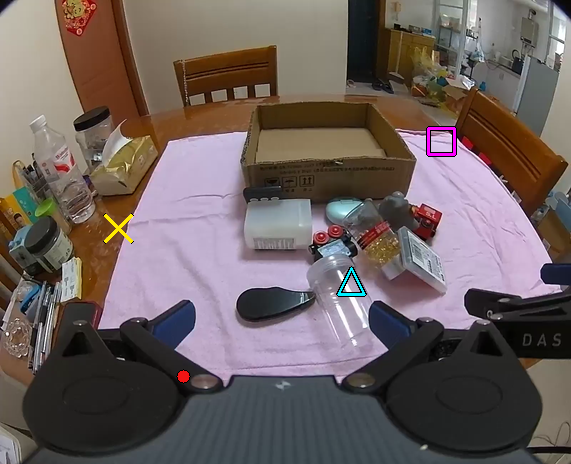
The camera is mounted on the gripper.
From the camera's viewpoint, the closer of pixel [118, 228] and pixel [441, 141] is pixel [118, 228].
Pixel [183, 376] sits 6.0 cm from the camera.
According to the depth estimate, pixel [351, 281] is 25.8 cm from the camera.
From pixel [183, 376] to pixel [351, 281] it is 22.0 cm.
